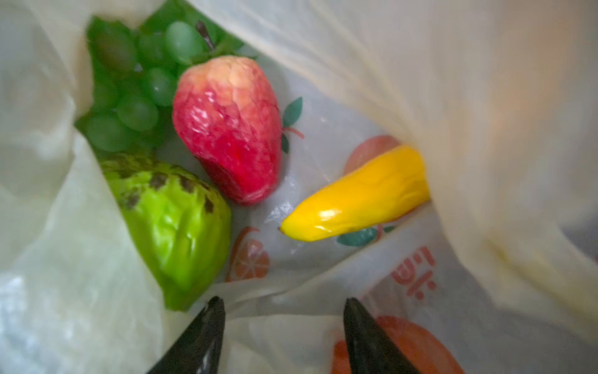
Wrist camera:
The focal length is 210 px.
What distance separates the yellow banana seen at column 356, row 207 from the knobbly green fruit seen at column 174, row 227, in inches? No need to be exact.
3 inches
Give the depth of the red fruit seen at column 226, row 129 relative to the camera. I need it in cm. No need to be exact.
10 centimetres
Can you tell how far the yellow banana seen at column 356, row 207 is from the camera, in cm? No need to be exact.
10 centimetres
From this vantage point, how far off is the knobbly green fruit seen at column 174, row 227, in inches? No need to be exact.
3 inches
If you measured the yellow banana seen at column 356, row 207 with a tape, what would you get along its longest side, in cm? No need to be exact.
7 centimetres
